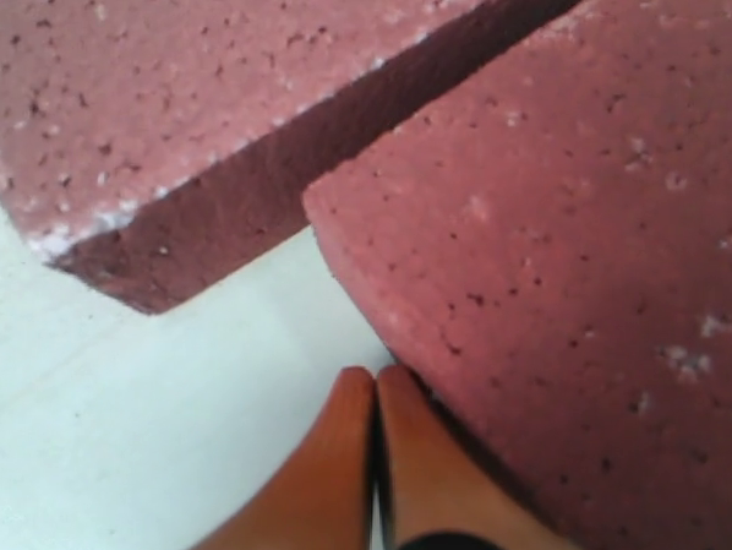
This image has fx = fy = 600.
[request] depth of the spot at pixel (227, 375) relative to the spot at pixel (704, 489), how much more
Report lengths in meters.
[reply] 0.052 m
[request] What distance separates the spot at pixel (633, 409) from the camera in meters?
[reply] 0.089 m
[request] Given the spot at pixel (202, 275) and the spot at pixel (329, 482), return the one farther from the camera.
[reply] the spot at pixel (202, 275)
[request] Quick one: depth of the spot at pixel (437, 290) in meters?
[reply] 0.095 m
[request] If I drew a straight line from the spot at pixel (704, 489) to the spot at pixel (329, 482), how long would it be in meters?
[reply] 0.053 m
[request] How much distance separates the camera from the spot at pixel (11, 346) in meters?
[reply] 0.140 m
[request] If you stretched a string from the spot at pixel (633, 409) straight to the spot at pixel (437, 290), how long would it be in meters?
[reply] 0.033 m
